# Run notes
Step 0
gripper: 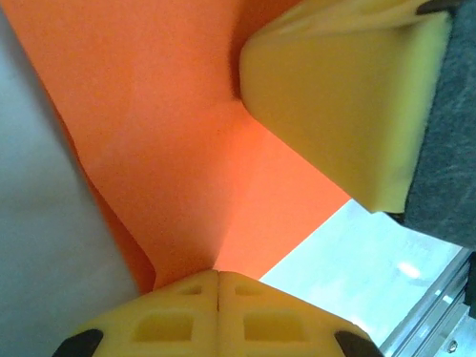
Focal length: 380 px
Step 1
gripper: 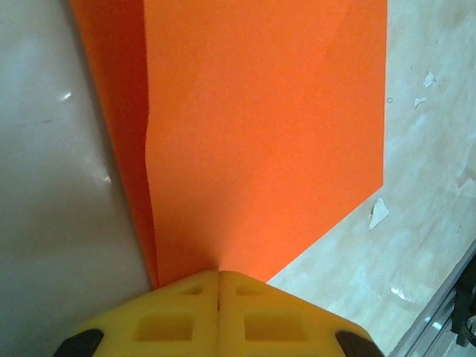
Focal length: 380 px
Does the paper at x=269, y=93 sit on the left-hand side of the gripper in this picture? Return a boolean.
false
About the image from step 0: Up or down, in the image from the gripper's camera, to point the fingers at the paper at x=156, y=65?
up
